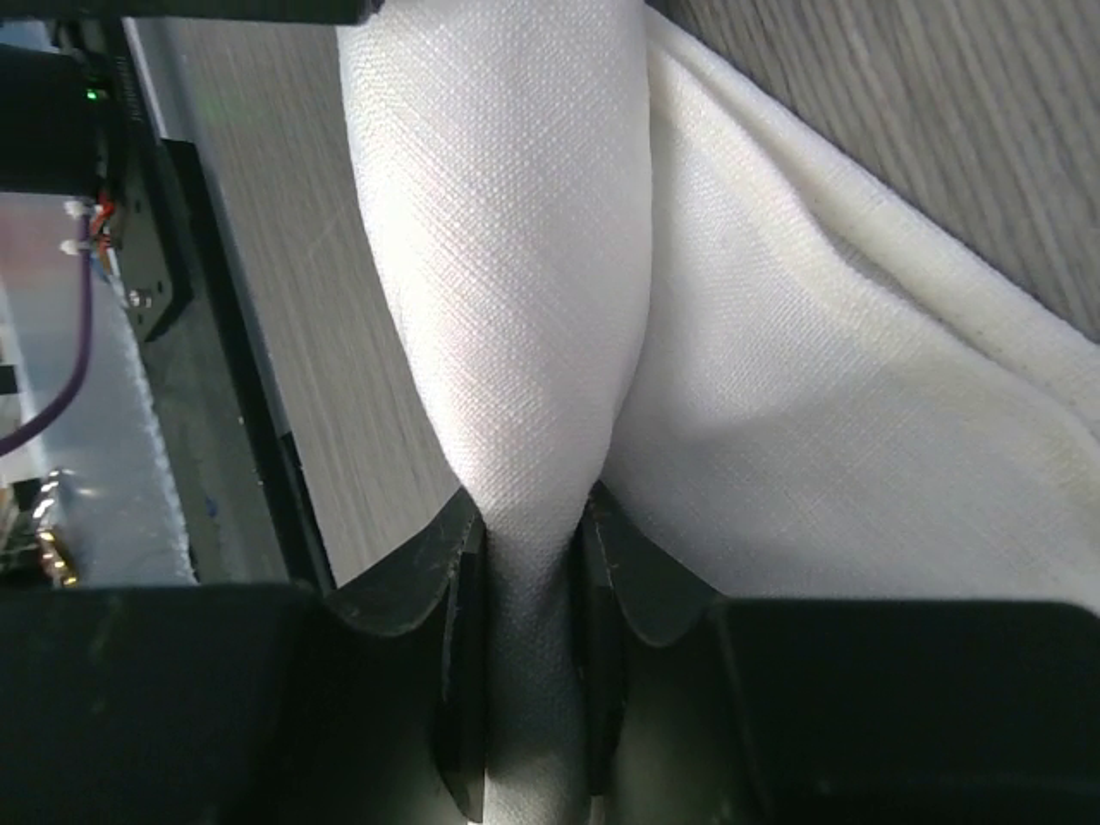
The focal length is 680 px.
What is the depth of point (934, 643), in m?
0.033
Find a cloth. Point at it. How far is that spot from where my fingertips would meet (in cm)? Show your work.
Where the fingertips would meet: pixel (539, 493), depth ≈ 14.9 cm
Cloth: pixel (655, 293), depth ≈ 13.0 cm
Forward = object depth - fingertip depth = 13.0 - 14.9 = -1.9 cm
Right of the fingertips ≈ 2.3 cm
Down from the fingertips ≈ -4.1 cm
Straight-line distance = √(forward² + right² + down²) = √((-1.9)² + 2.3² + (-4.1)²) = 5.1 cm
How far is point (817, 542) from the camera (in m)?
0.115
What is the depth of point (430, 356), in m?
0.115
